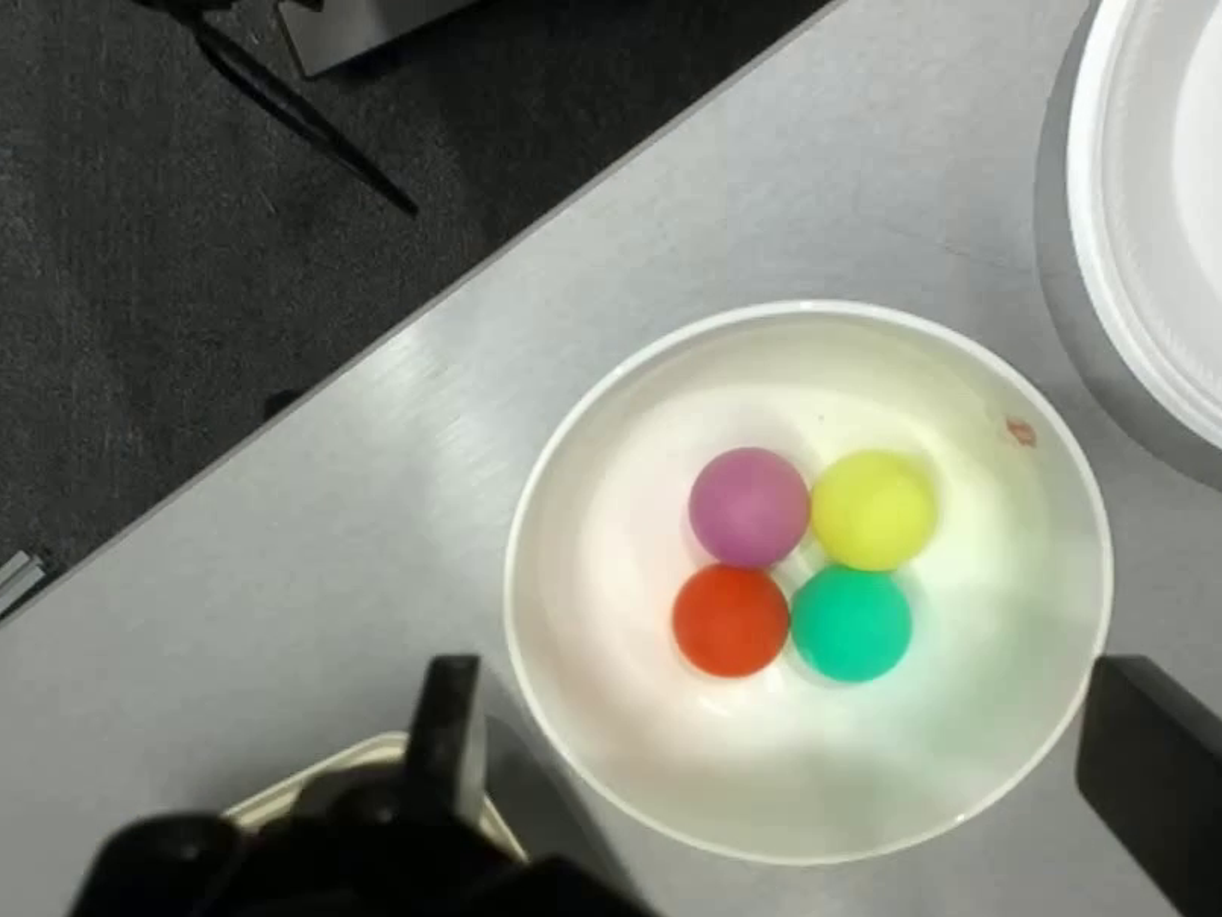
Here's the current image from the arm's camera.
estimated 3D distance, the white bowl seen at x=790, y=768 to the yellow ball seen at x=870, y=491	4.2 inches
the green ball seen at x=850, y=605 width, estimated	1.6 inches
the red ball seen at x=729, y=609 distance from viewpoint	15.2 inches
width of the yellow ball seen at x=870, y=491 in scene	1.6 inches
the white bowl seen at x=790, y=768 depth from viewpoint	15.6 inches
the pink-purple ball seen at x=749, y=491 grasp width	1.5 inches
